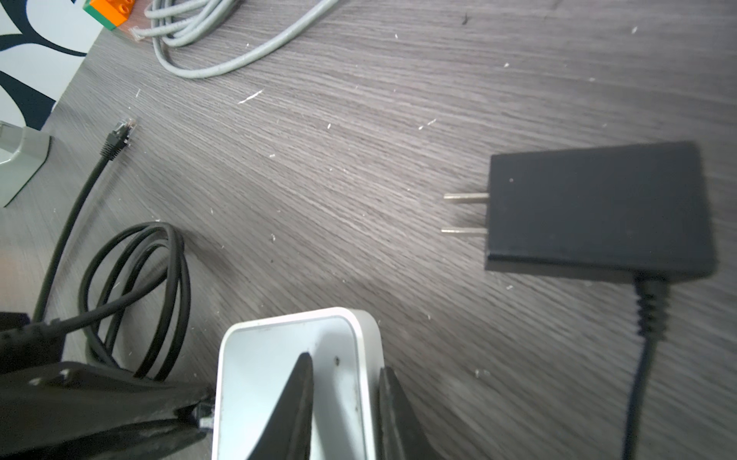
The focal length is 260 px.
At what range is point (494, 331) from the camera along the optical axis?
95mm

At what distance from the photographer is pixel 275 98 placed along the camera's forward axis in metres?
0.183

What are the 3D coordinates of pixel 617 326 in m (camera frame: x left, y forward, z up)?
(-0.085, 0.083, -0.028)

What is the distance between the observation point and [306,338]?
0.099 m

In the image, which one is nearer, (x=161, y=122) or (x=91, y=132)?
(x=161, y=122)

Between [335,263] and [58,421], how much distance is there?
0.382 ft

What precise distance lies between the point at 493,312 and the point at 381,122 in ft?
0.335

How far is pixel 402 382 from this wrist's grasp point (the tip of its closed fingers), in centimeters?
2.4

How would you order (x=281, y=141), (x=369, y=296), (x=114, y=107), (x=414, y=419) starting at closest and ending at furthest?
(x=414, y=419), (x=369, y=296), (x=281, y=141), (x=114, y=107)

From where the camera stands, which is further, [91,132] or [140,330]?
[91,132]

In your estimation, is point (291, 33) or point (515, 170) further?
point (291, 33)

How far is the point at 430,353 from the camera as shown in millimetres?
102

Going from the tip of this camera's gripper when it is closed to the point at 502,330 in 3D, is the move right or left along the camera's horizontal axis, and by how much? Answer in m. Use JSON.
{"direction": "right", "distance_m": 0.056}

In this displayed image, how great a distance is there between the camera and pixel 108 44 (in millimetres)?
373

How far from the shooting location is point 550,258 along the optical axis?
0.075 meters

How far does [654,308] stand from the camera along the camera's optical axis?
2.86 inches

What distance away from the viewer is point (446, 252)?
4.31 inches

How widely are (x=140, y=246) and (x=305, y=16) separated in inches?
8.05

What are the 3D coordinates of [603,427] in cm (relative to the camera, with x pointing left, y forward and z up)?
(-7.6, 7.8, -5.5)

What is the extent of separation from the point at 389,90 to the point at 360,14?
0.067 meters

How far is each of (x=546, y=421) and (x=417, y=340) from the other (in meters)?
0.045

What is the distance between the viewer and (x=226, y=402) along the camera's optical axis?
106 millimetres

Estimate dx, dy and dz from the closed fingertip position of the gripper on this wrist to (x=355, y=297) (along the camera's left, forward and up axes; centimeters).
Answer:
(-0.2, 2.7, 2.2)

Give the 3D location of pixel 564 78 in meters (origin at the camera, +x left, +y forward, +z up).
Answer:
(-0.089, 0.109, 0.061)

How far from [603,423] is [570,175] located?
0.071 metres

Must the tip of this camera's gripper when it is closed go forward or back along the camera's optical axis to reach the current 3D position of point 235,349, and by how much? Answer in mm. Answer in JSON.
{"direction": "forward", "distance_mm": 17}

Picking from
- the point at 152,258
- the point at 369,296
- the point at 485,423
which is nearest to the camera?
the point at 485,423
